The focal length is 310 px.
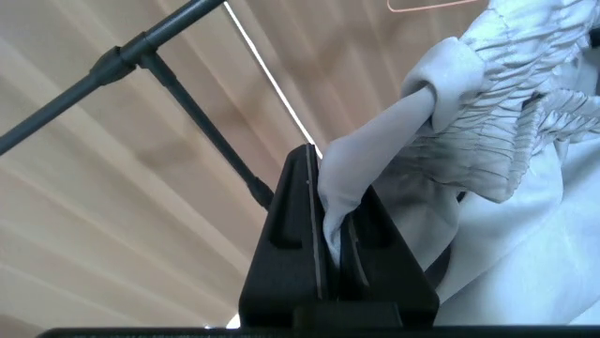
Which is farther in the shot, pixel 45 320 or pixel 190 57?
pixel 45 320

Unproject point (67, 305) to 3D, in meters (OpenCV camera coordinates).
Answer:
(-0.700, 0.420, 0.916)

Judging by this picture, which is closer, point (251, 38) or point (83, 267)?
point (251, 38)

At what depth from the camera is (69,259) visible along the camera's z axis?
80.8 cm

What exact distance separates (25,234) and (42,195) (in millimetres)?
149

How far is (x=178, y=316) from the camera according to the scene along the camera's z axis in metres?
1.033

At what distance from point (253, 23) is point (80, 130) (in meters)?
0.403

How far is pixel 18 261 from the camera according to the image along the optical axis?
795 millimetres

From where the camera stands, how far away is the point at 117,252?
32.09 inches

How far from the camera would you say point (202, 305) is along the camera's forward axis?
1.020m

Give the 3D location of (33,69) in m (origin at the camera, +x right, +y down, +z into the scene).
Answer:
(-0.467, -0.175, 0.535)

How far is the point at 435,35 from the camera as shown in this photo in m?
0.635

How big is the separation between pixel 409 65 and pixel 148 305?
3.385 ft

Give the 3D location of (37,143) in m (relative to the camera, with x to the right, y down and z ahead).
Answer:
(-0.529, -0.050, 0.613)

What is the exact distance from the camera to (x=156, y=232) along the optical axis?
2.611ft

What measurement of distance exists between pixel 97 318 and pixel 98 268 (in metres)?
0.258

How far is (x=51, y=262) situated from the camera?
806 millimetres

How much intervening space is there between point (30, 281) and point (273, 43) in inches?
36.69

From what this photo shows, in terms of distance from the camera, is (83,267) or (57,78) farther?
(83,267)

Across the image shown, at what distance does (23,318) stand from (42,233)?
16.20 inches

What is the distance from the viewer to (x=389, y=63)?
0.657 metres
